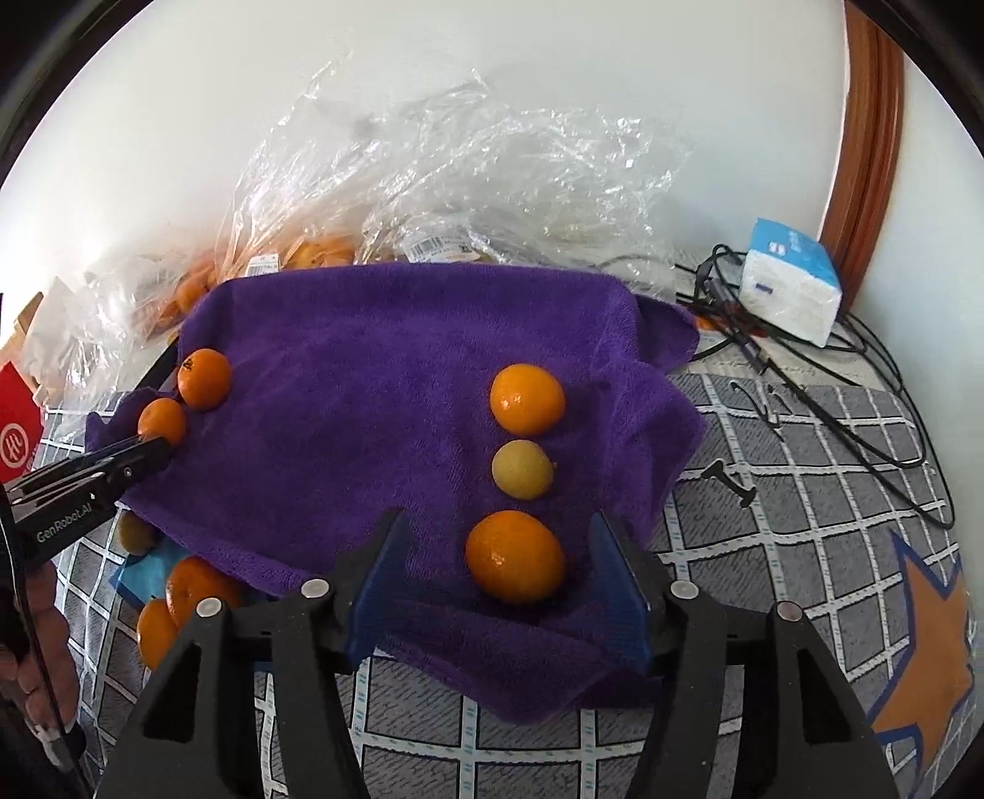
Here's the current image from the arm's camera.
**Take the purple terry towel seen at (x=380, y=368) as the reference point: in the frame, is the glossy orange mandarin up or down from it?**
down

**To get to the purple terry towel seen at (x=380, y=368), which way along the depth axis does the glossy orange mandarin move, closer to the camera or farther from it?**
farther

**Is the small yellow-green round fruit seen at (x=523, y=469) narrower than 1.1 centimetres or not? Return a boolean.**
false

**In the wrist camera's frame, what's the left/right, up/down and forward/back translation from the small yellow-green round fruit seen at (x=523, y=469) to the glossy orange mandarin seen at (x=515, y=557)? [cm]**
left: 0.4 centimetres, down: 2.5 centimetres, back: 3.1 centimetres

